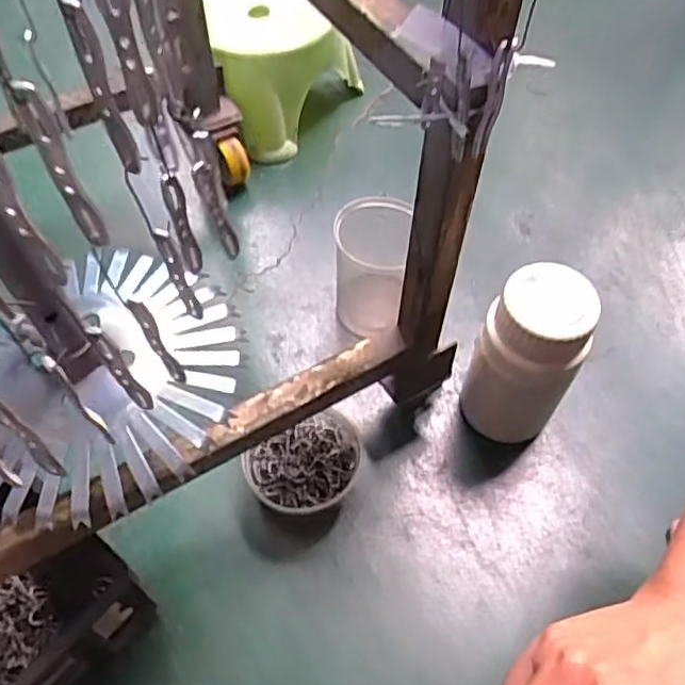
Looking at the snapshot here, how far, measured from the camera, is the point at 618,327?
791 millimetres

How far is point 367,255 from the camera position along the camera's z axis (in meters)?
0.75

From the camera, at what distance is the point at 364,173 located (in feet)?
3.03

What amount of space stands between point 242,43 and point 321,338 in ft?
1.64

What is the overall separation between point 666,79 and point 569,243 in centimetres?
55.7

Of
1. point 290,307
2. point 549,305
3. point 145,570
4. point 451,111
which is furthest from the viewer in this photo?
point 290,307

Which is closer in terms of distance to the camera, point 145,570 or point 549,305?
point 549,305

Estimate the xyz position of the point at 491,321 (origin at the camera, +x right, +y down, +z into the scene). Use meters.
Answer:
(0.139, -0.020, 0.621)

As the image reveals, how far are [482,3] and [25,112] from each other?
26.0 cm

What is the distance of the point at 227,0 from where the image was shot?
0.91 m

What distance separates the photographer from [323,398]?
57.0cm

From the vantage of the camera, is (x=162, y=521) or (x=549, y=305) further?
(x=162, y=521)

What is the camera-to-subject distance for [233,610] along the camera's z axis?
624 millimetres

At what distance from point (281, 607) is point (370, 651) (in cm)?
9.0

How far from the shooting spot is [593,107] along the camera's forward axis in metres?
1.10

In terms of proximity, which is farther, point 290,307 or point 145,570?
point 290,307

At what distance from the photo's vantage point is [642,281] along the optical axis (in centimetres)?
84.1

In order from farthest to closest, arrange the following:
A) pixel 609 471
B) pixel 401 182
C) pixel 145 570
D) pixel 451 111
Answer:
pixel 401 182
pixel 609 471
pixel 145 570
pixel 451 111

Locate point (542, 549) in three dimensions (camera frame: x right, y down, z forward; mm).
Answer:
(198, 205, 660)

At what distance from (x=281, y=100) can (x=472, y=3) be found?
0.60m

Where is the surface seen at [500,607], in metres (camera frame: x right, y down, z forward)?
(0.149, 0.251, 0.630)

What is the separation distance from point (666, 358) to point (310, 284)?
430 millimetres

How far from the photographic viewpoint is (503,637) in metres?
0.62
